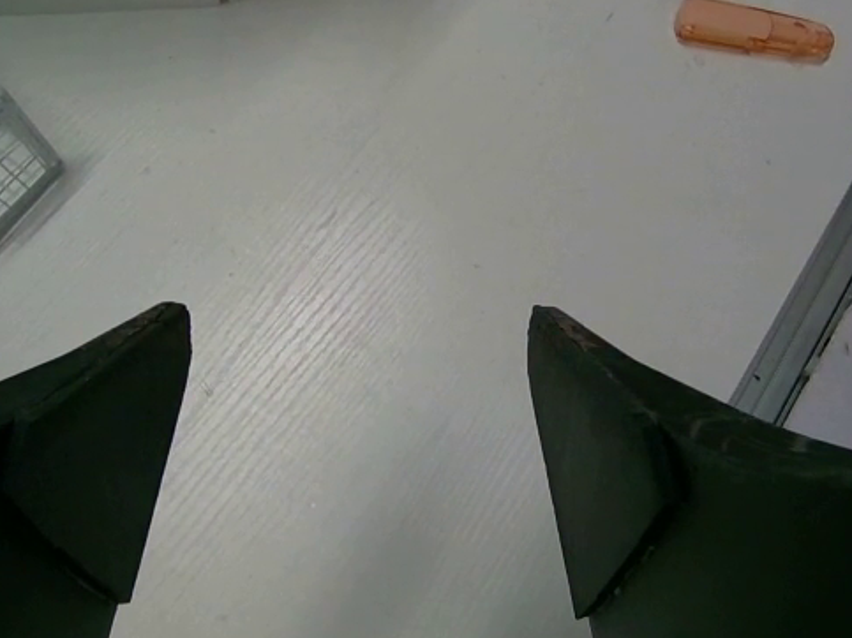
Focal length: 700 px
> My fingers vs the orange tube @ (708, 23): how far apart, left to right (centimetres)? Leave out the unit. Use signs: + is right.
18.5
